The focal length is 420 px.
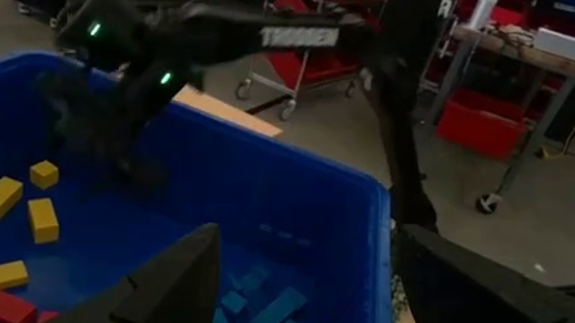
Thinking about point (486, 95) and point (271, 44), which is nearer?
point (271, 44)

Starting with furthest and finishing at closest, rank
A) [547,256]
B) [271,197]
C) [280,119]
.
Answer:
[280,119]
[547,256]
[271,197]

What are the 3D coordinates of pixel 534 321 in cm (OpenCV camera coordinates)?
(3.6, 2.3, 6.1)

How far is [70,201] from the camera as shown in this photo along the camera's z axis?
650 mm

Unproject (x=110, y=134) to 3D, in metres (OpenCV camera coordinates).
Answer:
(-0.186, -0.028, 0.432)

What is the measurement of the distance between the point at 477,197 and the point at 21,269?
109.23 inches

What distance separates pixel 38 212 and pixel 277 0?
9.230 ft

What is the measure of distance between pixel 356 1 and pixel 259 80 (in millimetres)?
942

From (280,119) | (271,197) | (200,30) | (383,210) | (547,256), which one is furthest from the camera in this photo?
(280,119)

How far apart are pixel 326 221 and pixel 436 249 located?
539mm

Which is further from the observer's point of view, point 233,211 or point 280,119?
point 280,119

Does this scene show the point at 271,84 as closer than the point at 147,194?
No

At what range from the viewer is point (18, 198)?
1.993 ft

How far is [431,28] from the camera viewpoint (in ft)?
12.737

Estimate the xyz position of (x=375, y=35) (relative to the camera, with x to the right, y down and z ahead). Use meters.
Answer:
(0.107, -0.154, 0.515)

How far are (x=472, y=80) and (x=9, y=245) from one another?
2.841m

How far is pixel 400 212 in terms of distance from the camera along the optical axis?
68.2cm

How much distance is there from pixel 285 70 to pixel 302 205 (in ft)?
8.529

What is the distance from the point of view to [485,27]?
2.300 meters

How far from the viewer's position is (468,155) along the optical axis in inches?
132.60

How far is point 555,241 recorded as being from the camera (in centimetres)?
252.8

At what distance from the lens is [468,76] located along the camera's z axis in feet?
9.185

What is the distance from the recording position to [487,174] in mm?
3134
